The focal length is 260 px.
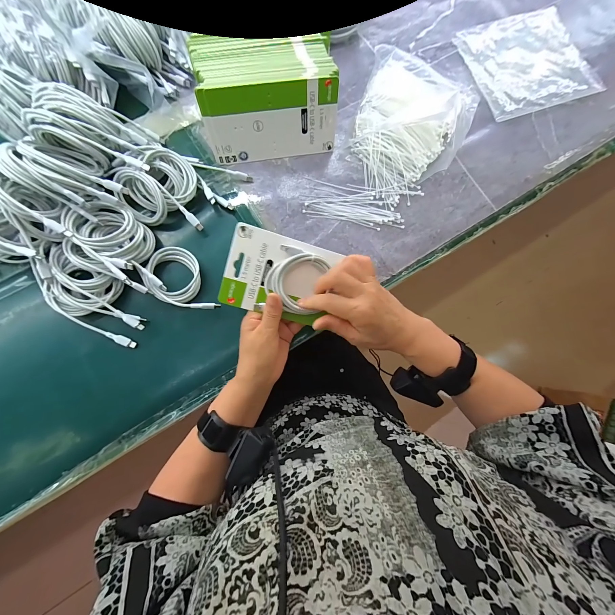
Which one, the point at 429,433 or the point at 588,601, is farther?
the point at 429,433

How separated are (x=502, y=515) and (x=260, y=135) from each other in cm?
50.2

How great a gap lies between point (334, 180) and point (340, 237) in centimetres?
10.1

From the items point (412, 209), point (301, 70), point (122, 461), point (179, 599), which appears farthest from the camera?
point (122, 461)

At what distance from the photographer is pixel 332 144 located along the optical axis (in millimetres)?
427

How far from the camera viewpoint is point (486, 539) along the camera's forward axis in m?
0.173

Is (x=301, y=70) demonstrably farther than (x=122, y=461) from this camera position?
No

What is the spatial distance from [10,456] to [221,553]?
39.3cm

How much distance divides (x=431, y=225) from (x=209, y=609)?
1.604 feet

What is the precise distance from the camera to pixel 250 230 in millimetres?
317

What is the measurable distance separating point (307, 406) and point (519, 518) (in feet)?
0.928

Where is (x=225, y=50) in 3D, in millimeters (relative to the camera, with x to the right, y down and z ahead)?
(-110, -344, 349)

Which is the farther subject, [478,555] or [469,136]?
[469,136]

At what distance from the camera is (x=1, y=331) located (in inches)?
14.66

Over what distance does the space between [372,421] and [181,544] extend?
0.228 m

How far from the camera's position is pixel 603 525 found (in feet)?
0.602

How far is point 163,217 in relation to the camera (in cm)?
38.7

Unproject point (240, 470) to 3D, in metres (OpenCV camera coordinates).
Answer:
(-0.078, 0.191, 0.305)

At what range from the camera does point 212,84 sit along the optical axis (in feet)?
1.118

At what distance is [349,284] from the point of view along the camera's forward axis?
11.43 inches

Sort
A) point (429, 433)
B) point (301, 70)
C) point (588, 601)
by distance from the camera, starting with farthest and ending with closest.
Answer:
point (429, 433) > point (301, 70) > point (588, 601)

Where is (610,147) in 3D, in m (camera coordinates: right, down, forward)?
(0.534, -0.281, 0.459)

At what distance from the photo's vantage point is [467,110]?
17.77 inches
